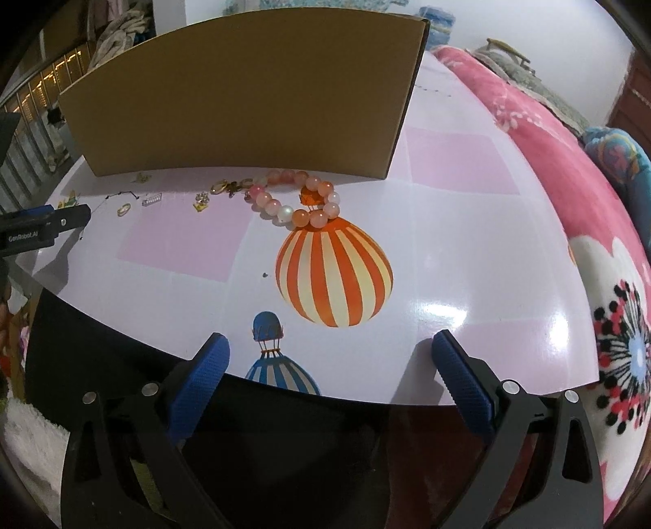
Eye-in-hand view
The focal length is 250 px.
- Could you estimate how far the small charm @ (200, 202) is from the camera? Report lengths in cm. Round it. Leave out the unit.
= 15
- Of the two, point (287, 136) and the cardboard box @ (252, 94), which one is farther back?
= point (287, 136)
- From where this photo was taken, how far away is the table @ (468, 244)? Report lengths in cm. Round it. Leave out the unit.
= 14
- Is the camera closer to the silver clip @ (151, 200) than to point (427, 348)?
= no
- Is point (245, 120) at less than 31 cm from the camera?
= yes
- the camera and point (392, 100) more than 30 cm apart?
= no
